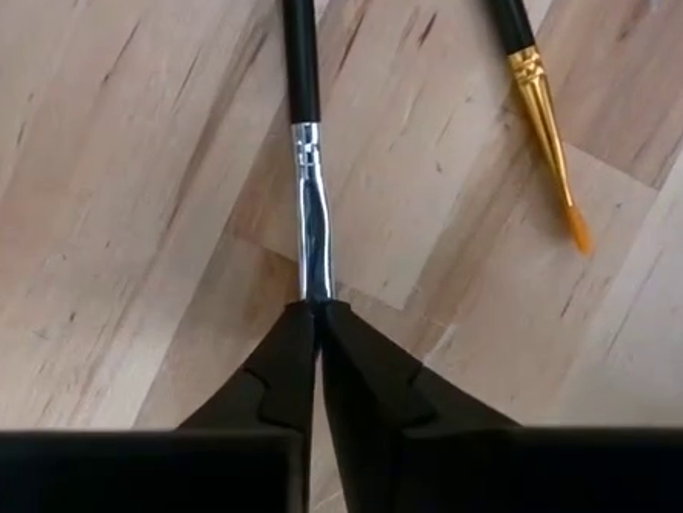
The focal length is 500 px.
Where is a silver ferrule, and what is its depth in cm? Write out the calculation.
Position in the image: (317, 290)
Opposite edges: (305, 123), (318, 301)
Apparent size = √((318 − 305)² + (301 − 123)²) = 178 px
True size ≈ 3.2 cm
Depth = focal length × true size ÷ apparent size = 500 × 3.2 ÷ 178 = 9.0 cm
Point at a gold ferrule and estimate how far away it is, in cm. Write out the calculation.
Position in the image: (526, 63)
Opposite edges: (521, 49), (573, 204)
Apparent size = √((573 − 521)² + (204 − 49)²) = 163 px
True size ≈ 3.0 cm
Depth = focal length × true size ÷ apparent size = 500 × 3.0 ÷ 163 = 9.2 cm
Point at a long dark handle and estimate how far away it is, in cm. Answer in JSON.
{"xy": [300, 73], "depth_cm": 8.4}
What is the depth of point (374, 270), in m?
0.09
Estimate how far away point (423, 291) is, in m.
0.09
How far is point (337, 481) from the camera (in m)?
0.10
